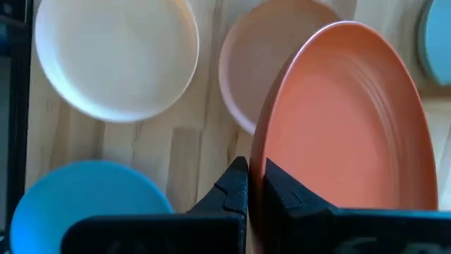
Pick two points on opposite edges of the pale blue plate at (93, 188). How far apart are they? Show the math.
Actual size ≈ 17.5 cm
Opposite edges: (10, 228), (148, 178)
Size in the image = √((148 − 10)² + (228 − 178)²) = 147 px
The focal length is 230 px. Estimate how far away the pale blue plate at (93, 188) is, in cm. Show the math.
Depth = focal length × actual size / size in the image = 230 × 17.5 / 147 = 27.4 cm
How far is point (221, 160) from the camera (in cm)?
31.7
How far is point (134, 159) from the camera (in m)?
0.309
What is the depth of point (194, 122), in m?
0.308
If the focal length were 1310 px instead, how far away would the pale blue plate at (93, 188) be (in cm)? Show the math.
Depth = focal length × actual size / size in the image = 1310 × 17.5 / 147 = 156.0 cm
